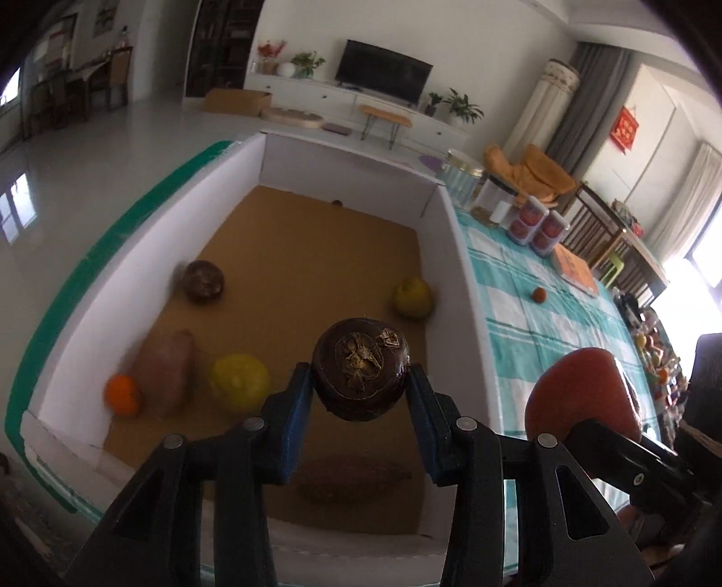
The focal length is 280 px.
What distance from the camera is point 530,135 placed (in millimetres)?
2000

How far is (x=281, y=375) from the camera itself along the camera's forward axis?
0.24m

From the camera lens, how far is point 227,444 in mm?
65

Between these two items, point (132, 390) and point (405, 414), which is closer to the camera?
point (132, 390)

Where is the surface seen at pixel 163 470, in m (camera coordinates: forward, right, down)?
(0.051, -0.052, 0.046)

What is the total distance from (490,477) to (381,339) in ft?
0.23

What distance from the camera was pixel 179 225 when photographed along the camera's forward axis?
0.719 ft

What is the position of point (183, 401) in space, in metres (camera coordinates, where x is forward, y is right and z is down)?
(0.190, -0.146, 0.086)

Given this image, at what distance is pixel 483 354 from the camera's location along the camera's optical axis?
0.20 meters

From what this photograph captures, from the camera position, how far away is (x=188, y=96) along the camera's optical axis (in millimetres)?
2044

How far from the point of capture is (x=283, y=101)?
7.179 feet

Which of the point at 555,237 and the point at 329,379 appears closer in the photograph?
the point at 329,379

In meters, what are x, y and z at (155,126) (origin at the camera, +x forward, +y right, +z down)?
(1.683, -1.868, -1.591)

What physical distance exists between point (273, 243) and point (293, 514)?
30.0 centimetres

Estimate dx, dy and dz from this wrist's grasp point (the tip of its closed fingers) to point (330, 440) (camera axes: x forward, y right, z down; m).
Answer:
(0.083, -0.022, 0.084)

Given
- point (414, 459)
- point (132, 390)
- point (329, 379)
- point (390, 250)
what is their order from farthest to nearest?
1. point (390, 250)
2. point (414, 459)
3. point (132, 390)
4. point (329, 379)

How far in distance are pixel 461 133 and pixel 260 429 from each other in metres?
2.98

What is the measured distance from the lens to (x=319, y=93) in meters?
2.13

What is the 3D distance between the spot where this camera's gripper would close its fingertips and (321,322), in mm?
162

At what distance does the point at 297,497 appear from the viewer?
0.571 feet

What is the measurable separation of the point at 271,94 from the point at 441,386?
2.93 meters

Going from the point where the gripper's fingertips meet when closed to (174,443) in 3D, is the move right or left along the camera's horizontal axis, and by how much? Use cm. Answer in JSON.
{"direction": "left", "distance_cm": 5.4}

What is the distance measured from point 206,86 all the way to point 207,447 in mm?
3407

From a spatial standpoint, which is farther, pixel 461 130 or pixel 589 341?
pixel 461 130

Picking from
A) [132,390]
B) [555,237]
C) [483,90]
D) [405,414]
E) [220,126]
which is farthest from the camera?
[483,90]

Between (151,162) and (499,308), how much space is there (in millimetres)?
2104

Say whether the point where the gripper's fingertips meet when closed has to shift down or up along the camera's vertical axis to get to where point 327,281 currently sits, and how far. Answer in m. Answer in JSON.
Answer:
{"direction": "up", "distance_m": 0.056}
